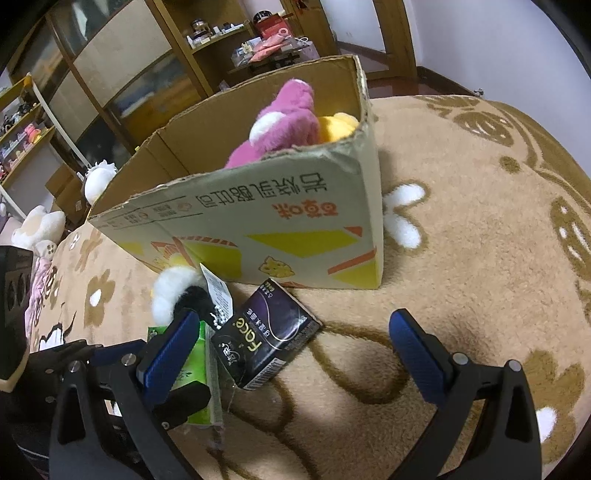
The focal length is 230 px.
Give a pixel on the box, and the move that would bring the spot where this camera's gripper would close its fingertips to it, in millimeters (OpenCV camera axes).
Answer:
(259, 222), offset (-17, -47, -30)

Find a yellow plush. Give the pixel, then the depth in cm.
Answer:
[336, 126], 15.2 cm

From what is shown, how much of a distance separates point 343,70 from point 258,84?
2.96 inches

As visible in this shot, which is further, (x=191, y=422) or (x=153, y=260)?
(x=153, y=260)

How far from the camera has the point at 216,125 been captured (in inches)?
8.17

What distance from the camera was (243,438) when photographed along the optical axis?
11.1 cm

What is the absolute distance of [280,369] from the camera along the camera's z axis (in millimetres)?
131

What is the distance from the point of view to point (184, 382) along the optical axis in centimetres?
10.9

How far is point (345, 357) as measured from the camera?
12.3 centimetres

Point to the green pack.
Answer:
(192, 355)

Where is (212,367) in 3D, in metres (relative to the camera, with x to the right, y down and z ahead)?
(-0.053, 0.079, 0.126)

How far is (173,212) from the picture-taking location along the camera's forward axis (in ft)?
0.34

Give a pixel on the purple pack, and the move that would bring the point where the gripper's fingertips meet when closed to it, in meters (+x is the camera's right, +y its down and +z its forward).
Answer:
(266, 340), offset (-0.017, 0.018, -0.005)

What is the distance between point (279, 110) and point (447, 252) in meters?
0.14

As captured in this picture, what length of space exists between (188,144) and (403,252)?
25.4cm

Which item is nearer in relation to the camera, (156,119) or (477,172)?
(477,172)

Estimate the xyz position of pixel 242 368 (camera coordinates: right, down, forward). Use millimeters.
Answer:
(-31, 73, 120)

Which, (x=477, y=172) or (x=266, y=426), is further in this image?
(x=477, y=172)

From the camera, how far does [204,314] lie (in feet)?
0.52

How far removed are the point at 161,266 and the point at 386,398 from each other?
0.22 metres

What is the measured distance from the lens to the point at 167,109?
3.504ft
